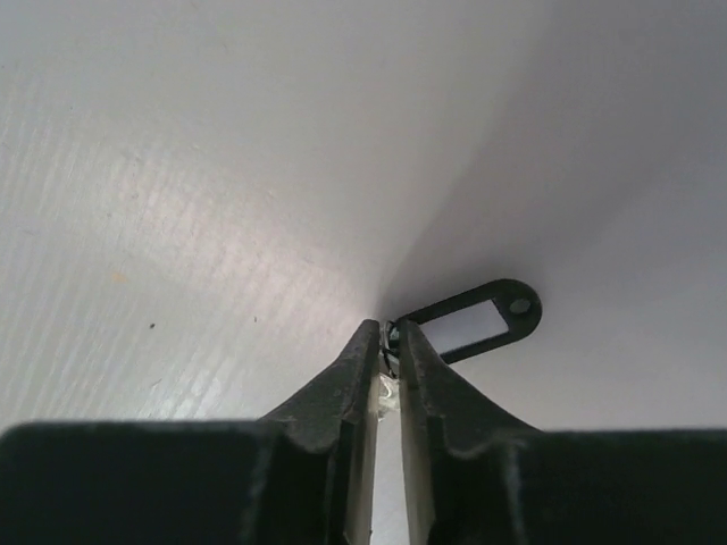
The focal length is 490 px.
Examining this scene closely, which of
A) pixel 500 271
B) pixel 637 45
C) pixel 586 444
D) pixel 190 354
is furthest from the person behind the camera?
pixel 190 354

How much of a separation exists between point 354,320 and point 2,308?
0.12 meters

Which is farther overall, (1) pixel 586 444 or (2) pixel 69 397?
(2) pixel 69 397

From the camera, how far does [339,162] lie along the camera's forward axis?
13.6 cm

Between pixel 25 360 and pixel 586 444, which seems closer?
pixel 586 444

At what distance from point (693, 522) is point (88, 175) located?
165mm

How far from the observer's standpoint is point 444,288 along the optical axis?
0.15 meters

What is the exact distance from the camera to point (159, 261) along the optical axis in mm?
158

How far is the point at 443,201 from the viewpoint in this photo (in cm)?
13.6

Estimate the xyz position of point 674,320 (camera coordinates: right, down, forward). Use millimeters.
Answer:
(92, 14, 138)

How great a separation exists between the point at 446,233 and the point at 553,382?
0.06m

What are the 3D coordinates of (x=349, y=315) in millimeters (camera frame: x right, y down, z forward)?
(-4, 13, 154)

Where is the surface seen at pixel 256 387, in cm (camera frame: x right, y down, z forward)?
(-3.7, 4.0, 17.1)

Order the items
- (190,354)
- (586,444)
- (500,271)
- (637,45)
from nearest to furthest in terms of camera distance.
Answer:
(586,444)
(637,45)
(500,271)
(190,354)

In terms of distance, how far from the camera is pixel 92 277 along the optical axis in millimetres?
164

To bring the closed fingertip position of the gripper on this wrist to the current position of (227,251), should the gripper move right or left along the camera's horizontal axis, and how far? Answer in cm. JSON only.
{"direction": "left", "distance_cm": 4.9}

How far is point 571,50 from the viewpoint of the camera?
0.382 ft

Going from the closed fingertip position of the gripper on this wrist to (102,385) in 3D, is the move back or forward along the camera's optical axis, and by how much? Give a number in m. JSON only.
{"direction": "forward", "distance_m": 0.032}

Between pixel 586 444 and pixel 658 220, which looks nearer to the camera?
pixel 586 444

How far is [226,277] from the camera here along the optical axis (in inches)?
6.14

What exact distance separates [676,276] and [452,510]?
0.12m

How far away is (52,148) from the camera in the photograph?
0.487 ft

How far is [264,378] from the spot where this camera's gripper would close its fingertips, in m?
0.05

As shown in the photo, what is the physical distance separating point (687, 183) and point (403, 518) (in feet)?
0.49

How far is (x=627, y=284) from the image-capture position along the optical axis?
136 mm

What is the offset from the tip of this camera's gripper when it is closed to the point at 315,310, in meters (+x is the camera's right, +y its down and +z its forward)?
(-0.023, -0.005, 0.006)

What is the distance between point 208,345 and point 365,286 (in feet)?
0.19
